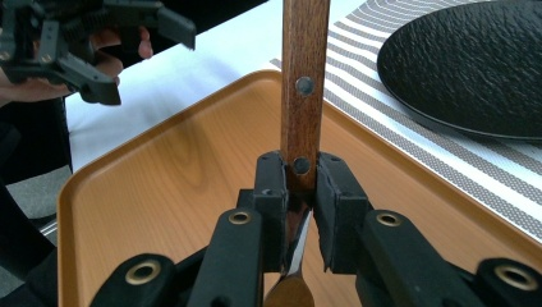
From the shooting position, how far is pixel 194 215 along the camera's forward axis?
0.756 ft

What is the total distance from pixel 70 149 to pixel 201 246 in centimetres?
24.7

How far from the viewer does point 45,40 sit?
0.653 ft

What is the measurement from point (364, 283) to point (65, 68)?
0.745 feet

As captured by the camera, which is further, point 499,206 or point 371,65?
point 371,65

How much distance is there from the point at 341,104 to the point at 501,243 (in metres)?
0.170

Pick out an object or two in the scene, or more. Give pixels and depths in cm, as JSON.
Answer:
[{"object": "handle", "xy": [304, 58], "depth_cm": 8.2}]

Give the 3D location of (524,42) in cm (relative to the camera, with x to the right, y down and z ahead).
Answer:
(24.3, -10.6, 26.3)

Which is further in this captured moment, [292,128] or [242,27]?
[242,27]

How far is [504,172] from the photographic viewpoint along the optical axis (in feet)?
0.647

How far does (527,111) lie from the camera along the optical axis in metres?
0.212

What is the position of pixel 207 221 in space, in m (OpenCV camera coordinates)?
(-0.050, 0.054, 0.223)

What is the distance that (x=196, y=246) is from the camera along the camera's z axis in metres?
0.212

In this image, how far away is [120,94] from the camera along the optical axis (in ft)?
1.325

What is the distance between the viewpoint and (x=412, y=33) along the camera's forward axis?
0.300 meters

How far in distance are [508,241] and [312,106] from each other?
16.4cm

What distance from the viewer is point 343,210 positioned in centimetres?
7.2

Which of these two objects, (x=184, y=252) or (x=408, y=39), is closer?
(x=184, y=252)
